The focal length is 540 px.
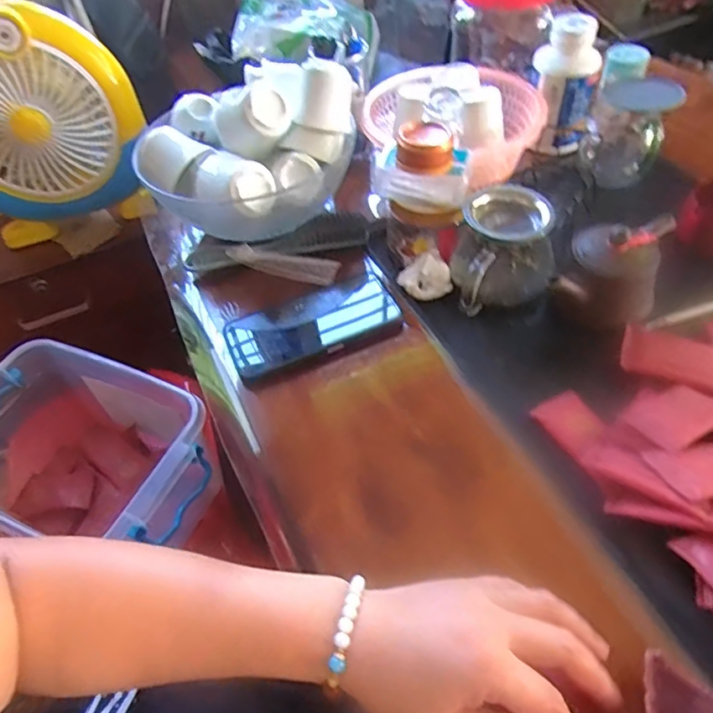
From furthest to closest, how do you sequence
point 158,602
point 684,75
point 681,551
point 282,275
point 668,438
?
point 684,75, point 282,275, point 668,438, point 681,551, point 158,602

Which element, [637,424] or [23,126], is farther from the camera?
[23,126]

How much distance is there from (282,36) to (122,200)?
0.445 meters

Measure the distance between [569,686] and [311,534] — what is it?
18.8cm

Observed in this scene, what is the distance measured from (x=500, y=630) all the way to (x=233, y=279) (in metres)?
0.419

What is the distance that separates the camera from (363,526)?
0.400 metres

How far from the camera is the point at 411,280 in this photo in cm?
54.3

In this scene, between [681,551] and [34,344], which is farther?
[34,344]

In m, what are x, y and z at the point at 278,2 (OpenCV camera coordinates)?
(-0.142, -0.641, 0.974)

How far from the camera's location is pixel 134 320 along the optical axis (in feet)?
2.650

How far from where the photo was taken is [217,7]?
1.191 m

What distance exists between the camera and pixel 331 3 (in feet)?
3.407

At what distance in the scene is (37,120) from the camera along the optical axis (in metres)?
0.623

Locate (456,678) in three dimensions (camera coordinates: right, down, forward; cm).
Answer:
(5.1, 16.4, 27.4)

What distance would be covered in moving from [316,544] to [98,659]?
15.3 cm

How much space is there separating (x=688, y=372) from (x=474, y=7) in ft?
1.675

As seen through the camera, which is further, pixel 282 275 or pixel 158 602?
pixel 282 275

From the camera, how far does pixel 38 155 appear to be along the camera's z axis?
65.9 cm

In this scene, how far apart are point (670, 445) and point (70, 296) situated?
2.381 feet

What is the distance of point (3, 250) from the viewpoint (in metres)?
0.706

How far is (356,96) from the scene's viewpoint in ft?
2.077

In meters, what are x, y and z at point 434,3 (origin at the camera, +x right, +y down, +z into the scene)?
(0.164, -0.739, 1.128)

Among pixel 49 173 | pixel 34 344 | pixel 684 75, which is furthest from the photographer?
pixel 684 75
